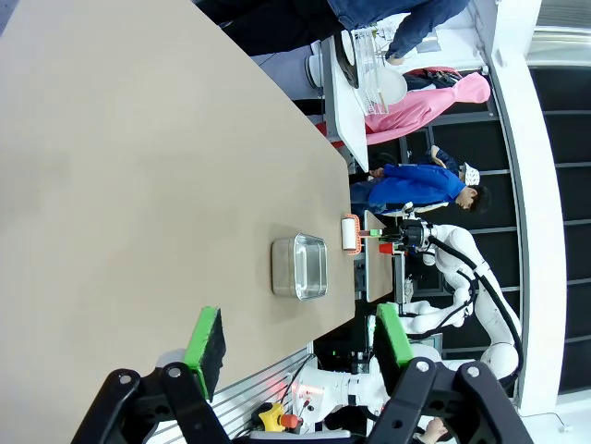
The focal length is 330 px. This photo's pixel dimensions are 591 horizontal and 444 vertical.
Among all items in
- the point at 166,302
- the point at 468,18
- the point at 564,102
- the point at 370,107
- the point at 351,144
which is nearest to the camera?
the point at 166,302

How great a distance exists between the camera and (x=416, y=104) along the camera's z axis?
1982mm

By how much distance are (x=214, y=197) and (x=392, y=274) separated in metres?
2.907

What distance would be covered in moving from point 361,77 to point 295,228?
4.327ft

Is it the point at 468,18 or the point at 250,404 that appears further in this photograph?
the point at 468,18

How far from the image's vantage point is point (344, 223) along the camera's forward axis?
1117mm

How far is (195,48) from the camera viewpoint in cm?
45.0

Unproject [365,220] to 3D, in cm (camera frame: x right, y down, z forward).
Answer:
(45.5, -4.3, 214.8)

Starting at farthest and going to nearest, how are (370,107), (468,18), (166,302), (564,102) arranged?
(468,18) → (564,102) → (370,107) → (166,302)

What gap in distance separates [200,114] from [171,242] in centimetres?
19.9

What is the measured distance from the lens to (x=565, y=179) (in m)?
3.519

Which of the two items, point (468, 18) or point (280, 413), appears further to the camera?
point (468, 18)

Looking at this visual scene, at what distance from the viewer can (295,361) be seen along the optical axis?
103.6 centimetres

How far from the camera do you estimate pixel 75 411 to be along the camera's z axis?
234mm

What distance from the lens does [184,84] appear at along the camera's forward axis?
427mm

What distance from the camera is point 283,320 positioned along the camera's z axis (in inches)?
25.92

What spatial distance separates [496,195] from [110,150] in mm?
5027

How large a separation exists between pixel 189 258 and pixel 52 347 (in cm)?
22.0

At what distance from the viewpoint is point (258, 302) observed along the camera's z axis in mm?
575

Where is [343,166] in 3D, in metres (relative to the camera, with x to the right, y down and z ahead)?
(0.176, -0.225, 1.212)

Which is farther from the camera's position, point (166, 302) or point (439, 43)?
point (439, 43)

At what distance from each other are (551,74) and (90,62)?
5788 millimetres

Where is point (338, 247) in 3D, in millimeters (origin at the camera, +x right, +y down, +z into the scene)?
(137, 64, 1060)
